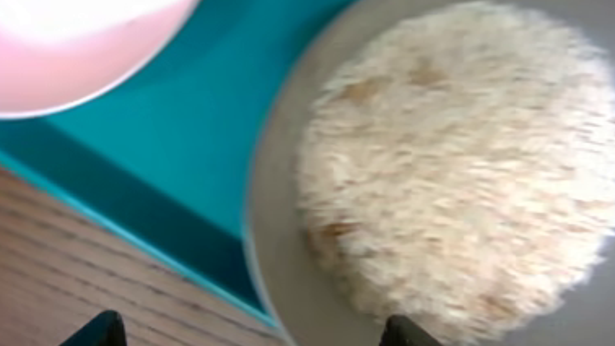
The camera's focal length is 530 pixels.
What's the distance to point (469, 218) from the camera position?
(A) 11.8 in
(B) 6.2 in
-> B
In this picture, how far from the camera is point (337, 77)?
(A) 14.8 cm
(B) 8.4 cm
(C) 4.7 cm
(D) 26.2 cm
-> A
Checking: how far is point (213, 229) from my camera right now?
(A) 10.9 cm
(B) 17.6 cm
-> B
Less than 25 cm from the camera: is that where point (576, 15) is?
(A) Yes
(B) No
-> A
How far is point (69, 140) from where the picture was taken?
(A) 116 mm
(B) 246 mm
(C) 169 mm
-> C
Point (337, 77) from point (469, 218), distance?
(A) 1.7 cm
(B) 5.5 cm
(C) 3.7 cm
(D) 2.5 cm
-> B
